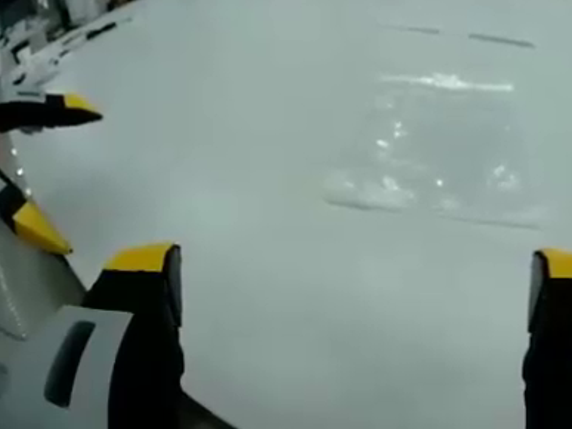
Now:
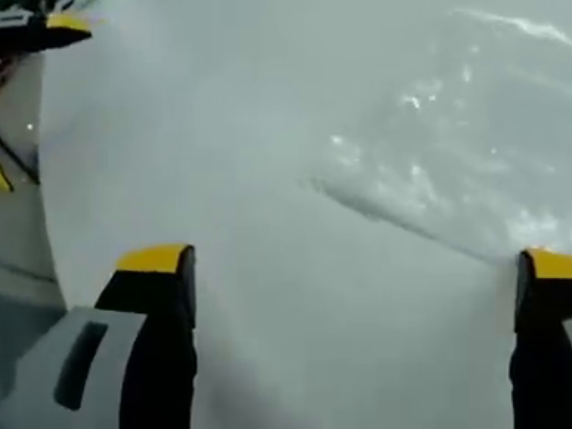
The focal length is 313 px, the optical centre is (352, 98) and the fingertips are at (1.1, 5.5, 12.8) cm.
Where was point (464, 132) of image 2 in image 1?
[409, 168]
